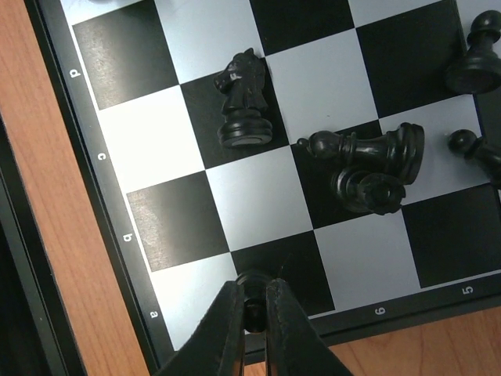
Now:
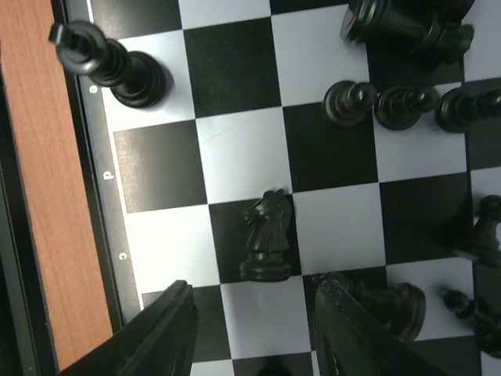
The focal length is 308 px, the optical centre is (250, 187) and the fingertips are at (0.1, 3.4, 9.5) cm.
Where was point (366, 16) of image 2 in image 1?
out of view
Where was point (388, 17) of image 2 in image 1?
out of view
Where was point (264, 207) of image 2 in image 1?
[235, 67]
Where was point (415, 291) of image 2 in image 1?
[411, 127]
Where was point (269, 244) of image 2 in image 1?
[244, 100]
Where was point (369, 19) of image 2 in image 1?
out of view
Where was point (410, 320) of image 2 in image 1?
[408, 159]
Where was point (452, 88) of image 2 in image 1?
out of view
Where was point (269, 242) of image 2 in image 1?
[243, 99]
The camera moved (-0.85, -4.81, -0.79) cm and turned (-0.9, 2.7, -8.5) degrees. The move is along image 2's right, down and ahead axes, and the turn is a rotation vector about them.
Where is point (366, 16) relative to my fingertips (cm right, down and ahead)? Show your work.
Same point in image 1: out of view, so can't triangulate
Estimated depth: about 9.0 cm
Right of the camera = (x - centre x) * depth / focal length = (366 - 250) * 9.0 / 308 = 3.4 cm
Down from the camera = (y - centre y) * depth / focal length = (16 - 187) * 9.0 / 308 = -5.0 cm
Offset = (right, down, depth) - fingertips = (3.4, -5.0, 9.0) - (0.1, 3.4, 9.5) = (3.3, -8.4, -0.5) cm
Is that point where the fingertips would close? no
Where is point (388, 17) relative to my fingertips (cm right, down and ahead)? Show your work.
Same point in image 1: out of view, so can't triangulate
Estimated depth: about 9.2 cm
Right of the camera = (x - centre x) * depth / focal length = (388 - 250) * 9.2 / 308 = 4.1 cm
Down from the camera = (y - centre y) * depth / focal length = (17 - 187) * 9.2 / 308 = -5.1 cm
Offset = (right, down, depth) - fingertips = (4.1, -5.1, 9.2) - (0.1, 3.4, 9.5) = (4.0, -8.5, -0.3) cm
Is that point where the fingertips would close? no
